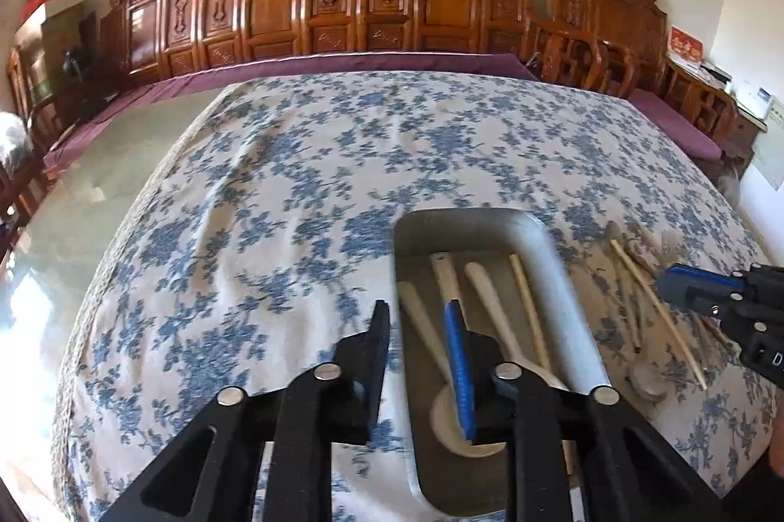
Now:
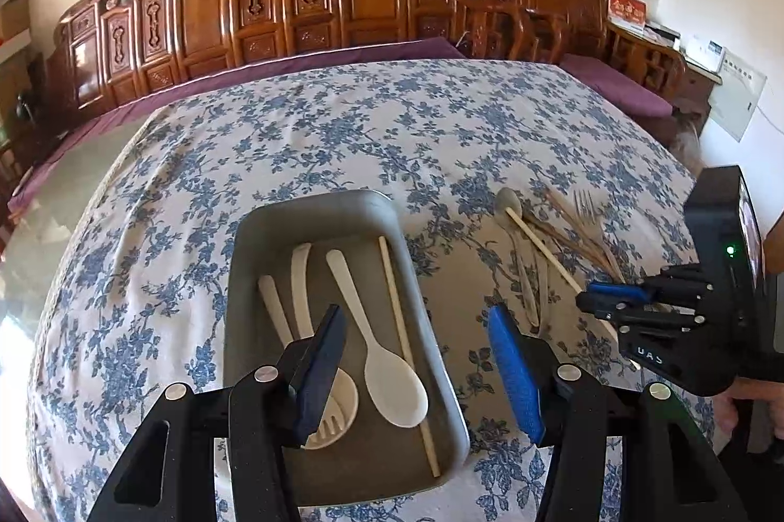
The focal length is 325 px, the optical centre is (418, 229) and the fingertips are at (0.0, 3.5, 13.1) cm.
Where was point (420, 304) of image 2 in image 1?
[573, 323]
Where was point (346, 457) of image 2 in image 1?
[495, 463]
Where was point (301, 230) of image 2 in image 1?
[444, 240]
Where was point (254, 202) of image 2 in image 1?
[372, 200]
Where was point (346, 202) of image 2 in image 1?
[485, 218]
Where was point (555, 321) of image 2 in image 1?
[650, 343]
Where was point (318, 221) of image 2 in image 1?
[457, 232]
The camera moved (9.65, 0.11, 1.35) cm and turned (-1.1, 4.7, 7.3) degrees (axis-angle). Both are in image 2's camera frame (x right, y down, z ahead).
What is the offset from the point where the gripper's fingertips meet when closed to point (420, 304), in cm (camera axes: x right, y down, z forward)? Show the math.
Match in image 1: (573, 323)
Lens distortion: too large to triangulate
Depth: about 18.6 cm
Right of the camera = (x - centre x) * depth / focal length = (420 - 418) * 18.6 / 325 = 0.1 cm
Down from the camera = (y - centre y) * depth / focal length = (304 - 229) * 18.6 / 325 = 4.3 cm
Offset = (right, down, depth) - fingertips = (0.1, 4.3, 18.6) - (0.0, 3.5, 13.1) = (0.1, 0.8, 5.5) cm
Between the fingers? no
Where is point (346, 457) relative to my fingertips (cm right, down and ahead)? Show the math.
Match in image 1: (495, 463)
Lens distortion: too large to triangulate
Depth: about 16.1 cm
Right of the camera: about -4.5 cm
Down from the camera: about 14.1 cm
Offset = (right, down, depth) - fingertips = (-4.5, 14.1, 16.1) - (0.0, 3.5, 13.1) = (-4.5, 10.6, 3.0) cm
Between the fingers? no
